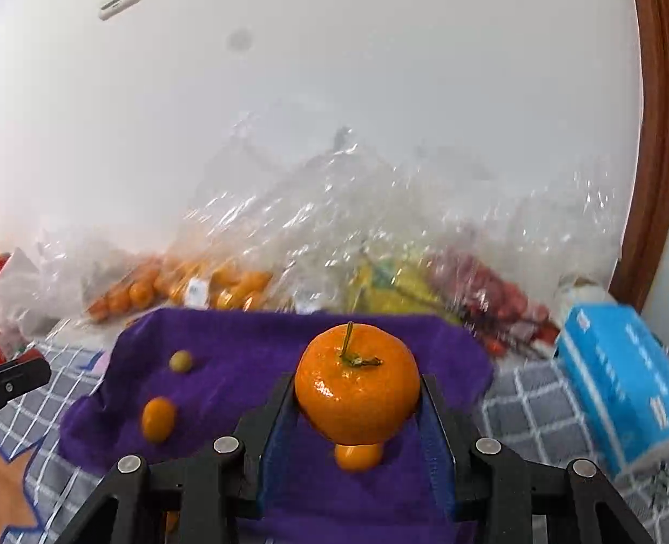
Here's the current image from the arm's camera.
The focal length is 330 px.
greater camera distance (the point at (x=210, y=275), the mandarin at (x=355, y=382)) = the point at (x=210, y=275)
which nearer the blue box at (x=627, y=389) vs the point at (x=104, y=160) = the blue box at (x=627, y=389)
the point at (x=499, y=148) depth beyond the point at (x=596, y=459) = 0.21 m
